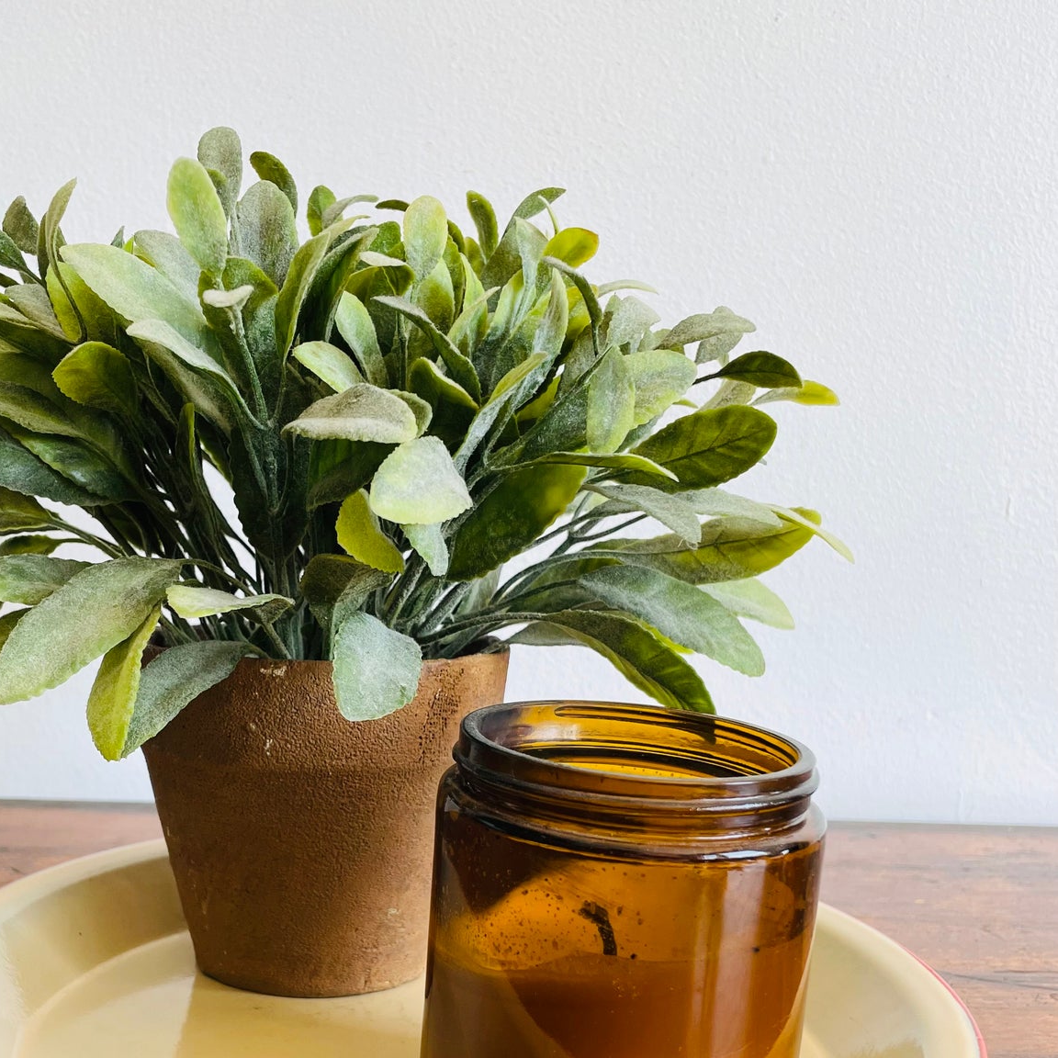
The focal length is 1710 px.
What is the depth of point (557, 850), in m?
0.319
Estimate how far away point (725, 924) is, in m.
0.312
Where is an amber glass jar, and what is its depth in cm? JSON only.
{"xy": [614, 962], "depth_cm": 31.3}
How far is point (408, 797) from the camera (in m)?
0.420
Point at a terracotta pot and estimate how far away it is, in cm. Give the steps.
Pixel: (309, 822)
Edge pixels: (244, 988), (429, 662)
Size in pixels = sqrt((429 - 244)**2 + (988 - 662)**2) = 375 px
True size ~ 9.2 cm
Distance = focal length * true size / size in pixels = 1710 * 9.2 / 375 = 42.0 cm
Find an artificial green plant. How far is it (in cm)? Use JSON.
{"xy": [319, 448], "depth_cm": 37.9}
